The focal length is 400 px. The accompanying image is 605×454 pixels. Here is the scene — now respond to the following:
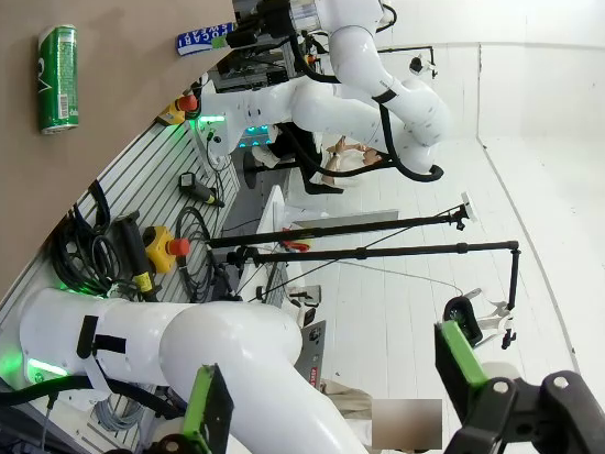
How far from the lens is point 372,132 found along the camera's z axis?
109.9cm

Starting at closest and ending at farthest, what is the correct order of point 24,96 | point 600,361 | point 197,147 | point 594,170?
point 24,96 → point 197,147 → point 600,361 → point 594,170

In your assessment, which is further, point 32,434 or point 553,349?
point 553,349

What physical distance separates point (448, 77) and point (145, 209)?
4411 mm

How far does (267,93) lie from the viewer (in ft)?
3.770

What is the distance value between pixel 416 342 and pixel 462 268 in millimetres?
779

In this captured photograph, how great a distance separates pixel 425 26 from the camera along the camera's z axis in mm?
4045

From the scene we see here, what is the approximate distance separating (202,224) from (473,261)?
2393 mm

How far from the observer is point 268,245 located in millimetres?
1500

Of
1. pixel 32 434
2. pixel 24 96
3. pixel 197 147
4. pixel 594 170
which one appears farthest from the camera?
pixel 594 170

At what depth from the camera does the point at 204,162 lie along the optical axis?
1202 mm

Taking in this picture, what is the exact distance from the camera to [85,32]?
18.68 inches

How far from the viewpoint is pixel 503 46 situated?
3928mm

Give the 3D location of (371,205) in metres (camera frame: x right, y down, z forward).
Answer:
(0.688, -0.223, 3.923)

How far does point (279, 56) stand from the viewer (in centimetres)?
306.3

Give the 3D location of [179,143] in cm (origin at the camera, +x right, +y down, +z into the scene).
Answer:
(-34.3, -23.5, 105.9)

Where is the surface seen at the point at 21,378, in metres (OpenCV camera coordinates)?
(-0.413, 0.217, 0.447)

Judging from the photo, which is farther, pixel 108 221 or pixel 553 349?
pixel 553 349

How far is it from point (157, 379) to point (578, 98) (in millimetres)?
5370

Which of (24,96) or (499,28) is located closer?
(24,96)

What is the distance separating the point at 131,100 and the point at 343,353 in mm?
2245

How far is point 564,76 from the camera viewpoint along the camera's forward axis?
12.711 feet

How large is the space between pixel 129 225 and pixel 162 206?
0.215m
